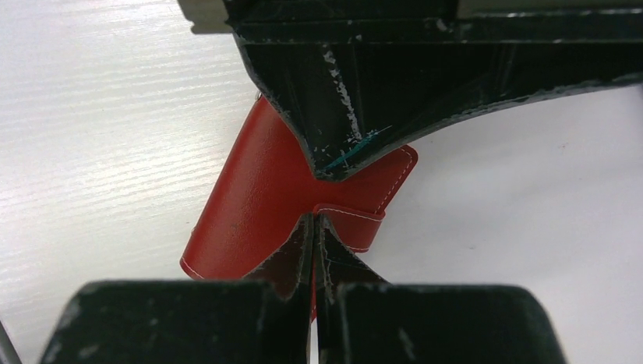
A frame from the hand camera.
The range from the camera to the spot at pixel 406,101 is 9.5 cm.
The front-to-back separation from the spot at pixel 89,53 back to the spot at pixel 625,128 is 4.4 cm.
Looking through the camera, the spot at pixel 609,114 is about 18.3 cm away.
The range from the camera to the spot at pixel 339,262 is 9.0 cm.
